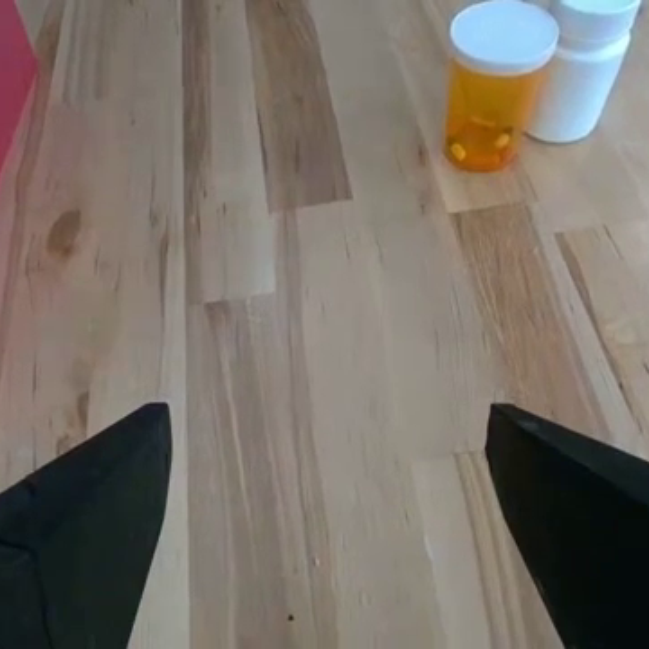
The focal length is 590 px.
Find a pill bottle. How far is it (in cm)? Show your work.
Position in the image: (502, 33)
Edges: (449, 83), (538, 88)
Apparent size = √((538 − 449)² + (88 − 83)²) = 89 px
True size ≈ 3.8 cm
Distance from the camera = focal length × true size / apparent size = 590 × 3.8 / 89 = 25.2 cm
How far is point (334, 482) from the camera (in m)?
0.227
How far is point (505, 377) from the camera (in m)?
0.240
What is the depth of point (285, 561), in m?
0.214
